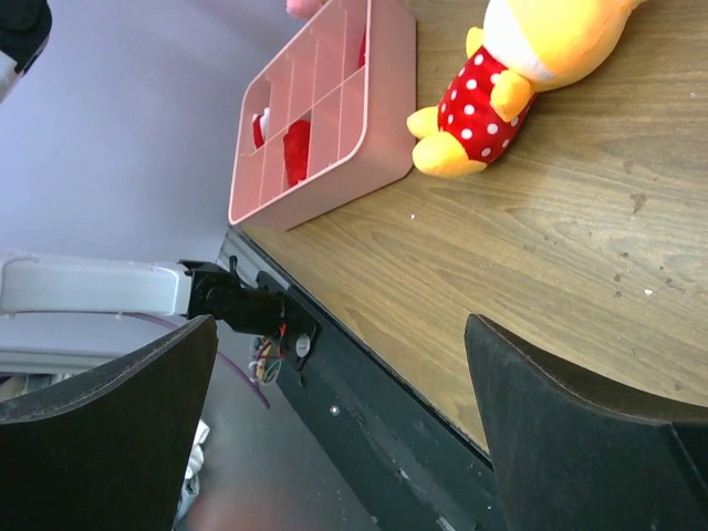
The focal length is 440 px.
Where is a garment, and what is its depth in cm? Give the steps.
Location: (468, 116)
Edges: (452, 82), (514, 137)
Size in pixels = sqrt((514 - 452)**2 + (137 - 82)**2) = 83 px
Real size ~ 6.8 cm
Depth = focal length * real size / size in pixels = 440 * 6.8 / 83 = 36.0 cm
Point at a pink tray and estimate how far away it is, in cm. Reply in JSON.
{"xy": [345, 137], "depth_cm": 47.6}
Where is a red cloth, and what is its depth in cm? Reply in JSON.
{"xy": [295, 141], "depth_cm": 53.7}
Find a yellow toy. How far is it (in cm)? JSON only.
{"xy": [537, 47], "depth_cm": 28.9}
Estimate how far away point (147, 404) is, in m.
0.10
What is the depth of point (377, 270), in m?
0.49
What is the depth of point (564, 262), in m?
0.32
